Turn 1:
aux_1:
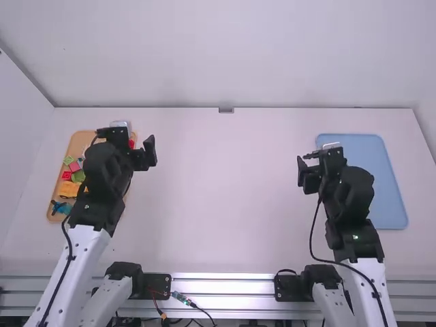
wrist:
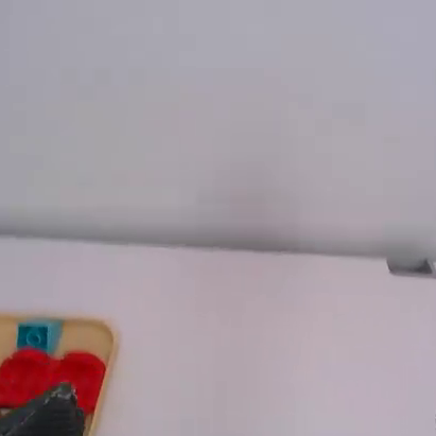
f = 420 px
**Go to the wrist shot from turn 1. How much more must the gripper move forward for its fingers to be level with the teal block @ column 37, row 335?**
0.265 m

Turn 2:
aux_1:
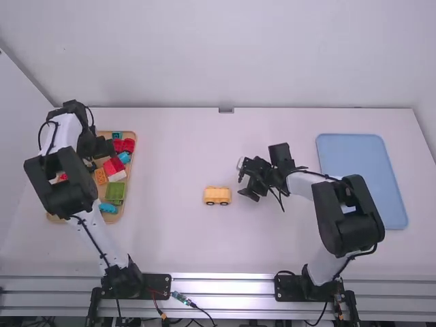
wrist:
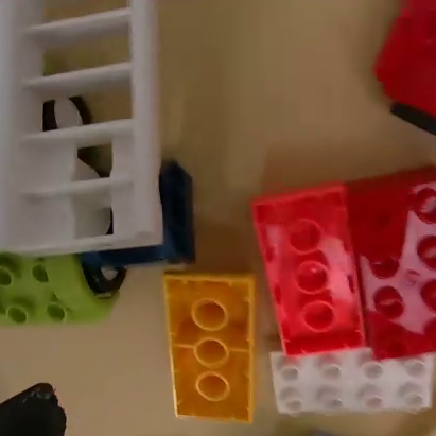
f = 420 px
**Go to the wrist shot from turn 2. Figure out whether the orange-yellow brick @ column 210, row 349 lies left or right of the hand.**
left

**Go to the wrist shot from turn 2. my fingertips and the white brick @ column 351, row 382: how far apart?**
0.089 m

